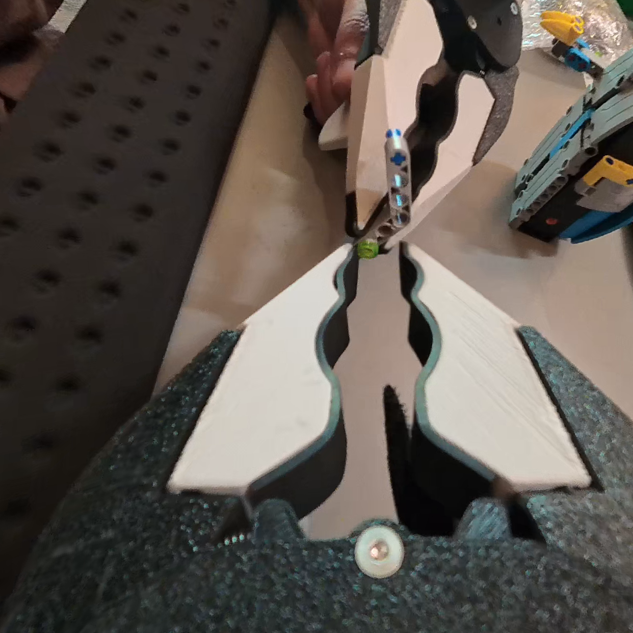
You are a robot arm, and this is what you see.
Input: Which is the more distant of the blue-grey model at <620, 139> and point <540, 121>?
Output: point <540, 121>
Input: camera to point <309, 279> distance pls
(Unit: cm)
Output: 11.3 cm
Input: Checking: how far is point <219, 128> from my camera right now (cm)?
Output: 24.3 cm
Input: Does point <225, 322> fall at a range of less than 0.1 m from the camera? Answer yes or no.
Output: no
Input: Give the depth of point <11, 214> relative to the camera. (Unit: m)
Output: 0.203 m
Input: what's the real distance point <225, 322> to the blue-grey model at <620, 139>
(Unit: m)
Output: 0.223 m
